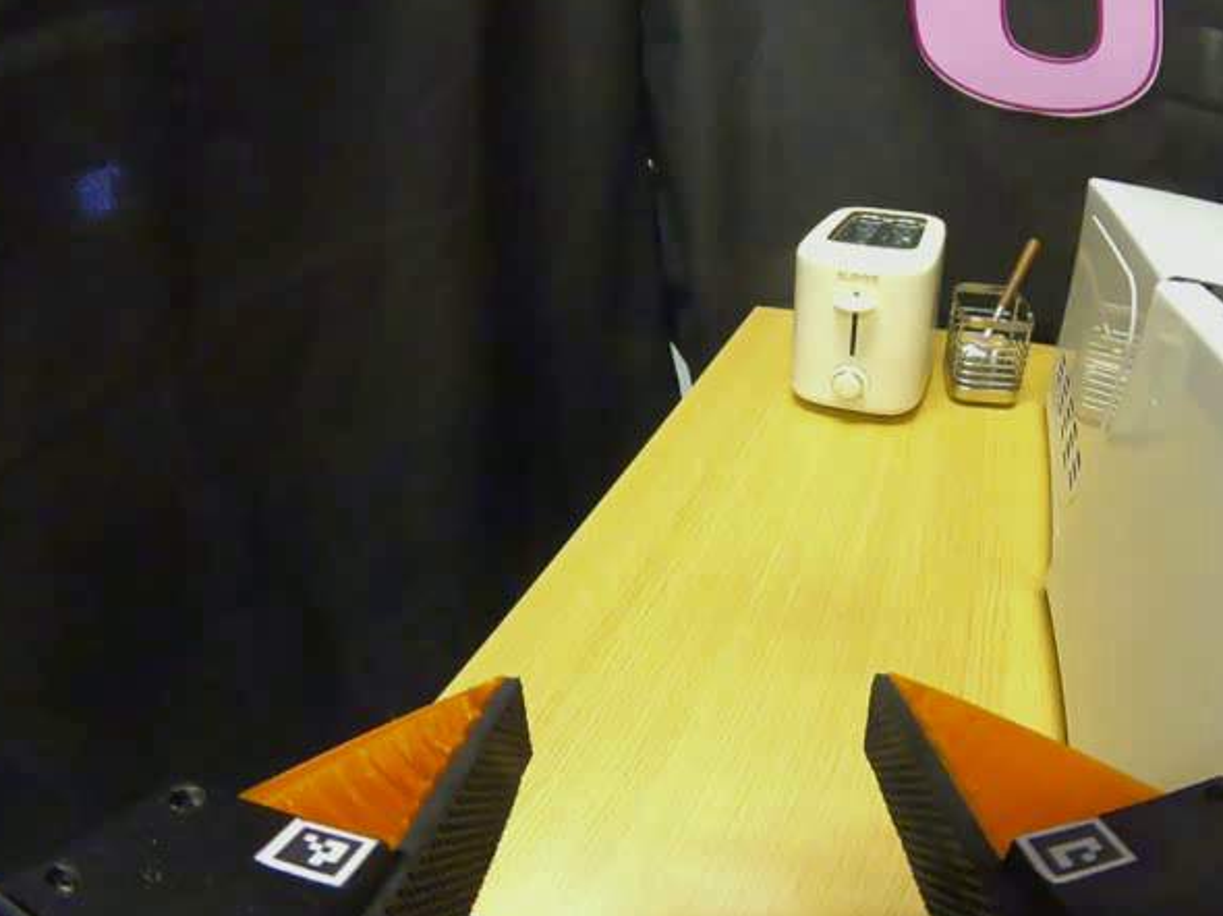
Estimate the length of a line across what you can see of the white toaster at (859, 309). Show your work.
Physical size ≈ 12.1 cm
Edges: (795, 303), (934, 317)
Apparent size = √((934 - 795)² + (317 - 303)²) = 140 px
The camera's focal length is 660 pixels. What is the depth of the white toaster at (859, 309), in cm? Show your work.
Distance from the camera = focal length · physical size / apparent size = 660 · 12.1 / 140 = 57.0 cm
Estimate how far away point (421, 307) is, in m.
0.508
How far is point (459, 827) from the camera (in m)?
0.084
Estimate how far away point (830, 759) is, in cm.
29.5
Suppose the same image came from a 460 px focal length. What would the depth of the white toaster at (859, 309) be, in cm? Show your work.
Distance from the camera = focal length · physical size / apparent size = 460 · 12.1 / 140 = 39.8 cm
